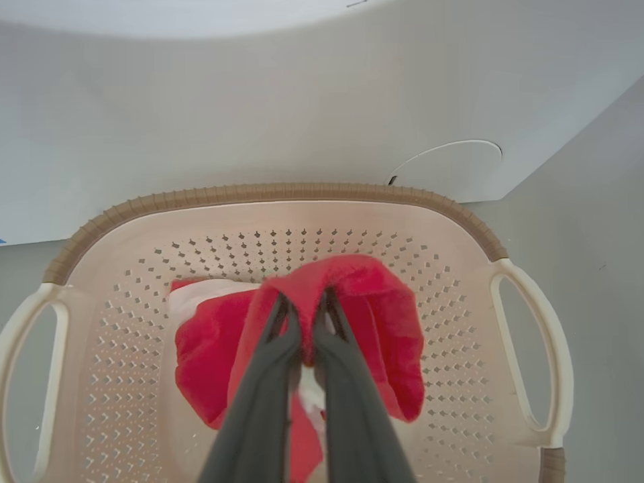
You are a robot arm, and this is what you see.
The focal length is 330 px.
depth of the spot at pixel x=557, y=238:
46.7 cm.
closer to viewer the spot at pixel x=631, y=263 vs the spot at pixel x=351, y=162:
The spot at pixel x=351, y=162.
foreground pick, the spot at pixel x=518, y=256 vs the spot at pixel x=294, y=120:
The spot at pixel x=294, y=120.
